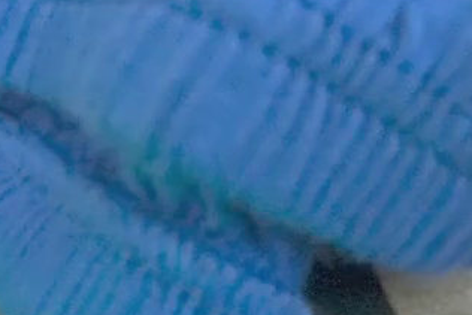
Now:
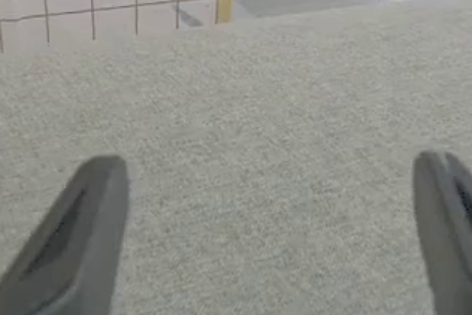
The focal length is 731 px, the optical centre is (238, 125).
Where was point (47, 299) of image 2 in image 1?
moved
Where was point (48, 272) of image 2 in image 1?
moved
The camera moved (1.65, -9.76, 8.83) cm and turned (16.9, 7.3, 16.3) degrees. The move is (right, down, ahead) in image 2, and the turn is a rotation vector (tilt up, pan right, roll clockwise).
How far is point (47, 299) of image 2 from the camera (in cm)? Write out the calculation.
Same point in image 1: it moved, so can't triangulate
Depth by eye ≈ 8.3 cm
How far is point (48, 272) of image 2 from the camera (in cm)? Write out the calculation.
Same point in image 1: it moved, so can't triangulate
Depth by eye ≈ 8.7 cm
